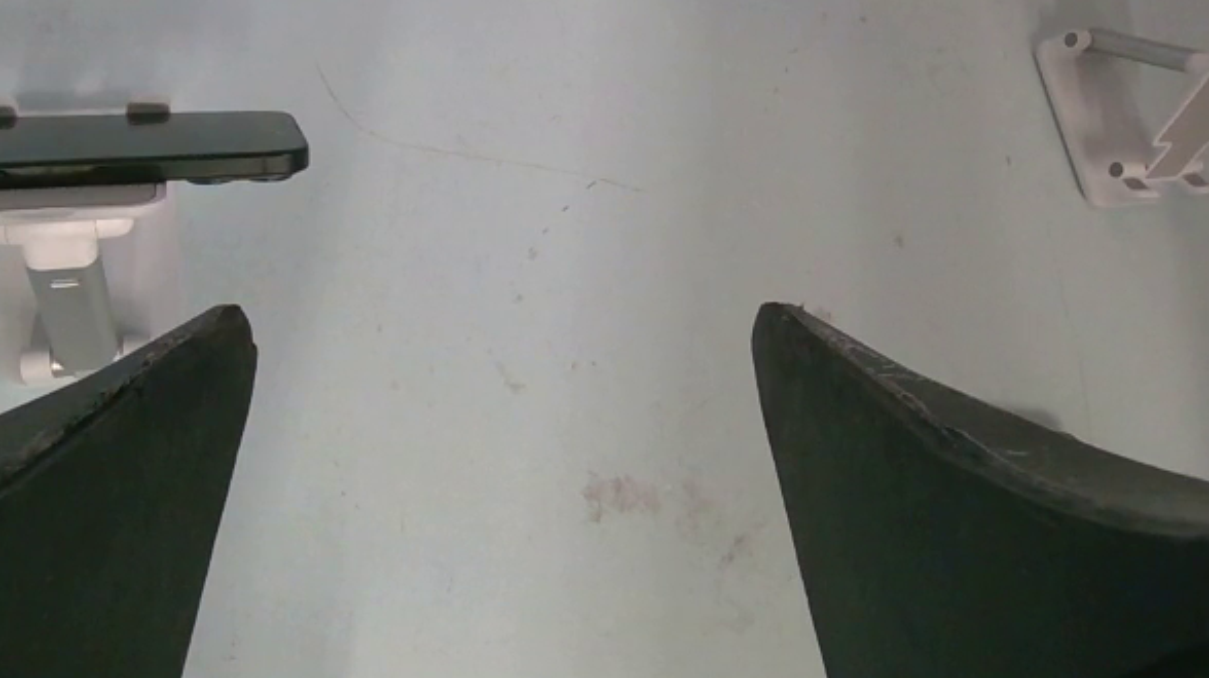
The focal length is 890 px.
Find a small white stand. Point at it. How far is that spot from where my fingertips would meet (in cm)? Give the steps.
Where the fingertips would meet: at (493, 319), depth ≈ 14.9 cm
Small white stand: at (1133, 165), depth ≈ 50.3 cm
Forward = object depth − fingertip depth = 50.3 − 14.9 = 35.4 cm
Right of the fingertips ≈ 36.2 cm
Down from the fingertips ≈ -4.6 cm
Straight-line distance = √(forward² + right² + down²) = √(35.4² + 36.2² + (-4.6)²) = 50.8 cm
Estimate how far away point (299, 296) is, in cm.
37.0
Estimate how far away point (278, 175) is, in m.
0.279
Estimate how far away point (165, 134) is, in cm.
29.4
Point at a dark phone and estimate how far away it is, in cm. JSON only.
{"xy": [208, 148], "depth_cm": 27.5}
